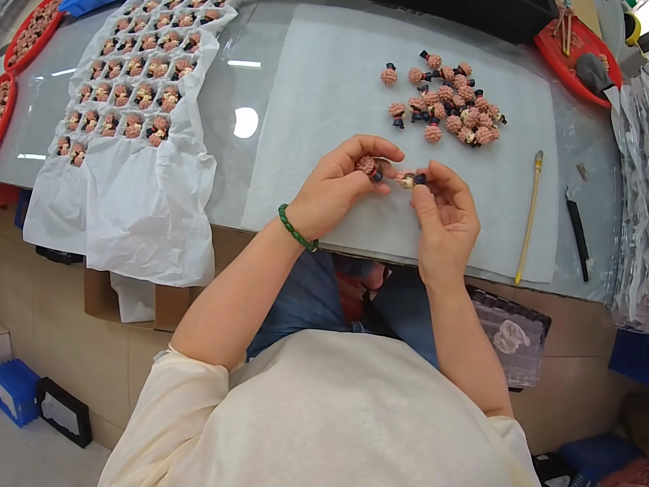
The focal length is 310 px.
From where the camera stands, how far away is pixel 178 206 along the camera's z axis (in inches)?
12.69

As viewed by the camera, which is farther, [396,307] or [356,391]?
[396,307]

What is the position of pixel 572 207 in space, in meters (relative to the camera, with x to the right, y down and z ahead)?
(0.346, -0.049, 0.317)

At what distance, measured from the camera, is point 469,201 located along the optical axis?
0.26 meters

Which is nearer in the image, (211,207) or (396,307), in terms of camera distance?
(211,207)

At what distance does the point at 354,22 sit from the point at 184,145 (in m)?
0.28

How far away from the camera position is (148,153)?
311 mm

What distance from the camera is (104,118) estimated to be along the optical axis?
0.32 m

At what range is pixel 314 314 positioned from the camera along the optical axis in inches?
19.47

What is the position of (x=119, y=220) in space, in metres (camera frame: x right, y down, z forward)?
(-0.226, -0.025, 0.280)

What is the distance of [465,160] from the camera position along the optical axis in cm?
33.0

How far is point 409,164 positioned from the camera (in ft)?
1.09

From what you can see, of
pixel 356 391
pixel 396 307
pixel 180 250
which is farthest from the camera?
pixel 396 307

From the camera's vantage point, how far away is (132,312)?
2.967 ft

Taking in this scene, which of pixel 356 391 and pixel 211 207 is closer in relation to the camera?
pixel 356 391

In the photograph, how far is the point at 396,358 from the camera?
318 millimetres

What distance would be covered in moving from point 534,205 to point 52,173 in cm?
67.9

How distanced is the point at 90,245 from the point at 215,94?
0.24m

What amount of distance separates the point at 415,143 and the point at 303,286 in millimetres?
294

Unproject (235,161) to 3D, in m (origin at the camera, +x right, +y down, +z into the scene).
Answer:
(-0.104, -0.096, 0.340)

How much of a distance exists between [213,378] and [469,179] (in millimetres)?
357

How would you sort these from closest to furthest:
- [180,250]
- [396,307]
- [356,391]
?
[356,391], [180,250], [396,307]

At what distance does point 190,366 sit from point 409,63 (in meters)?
0.43
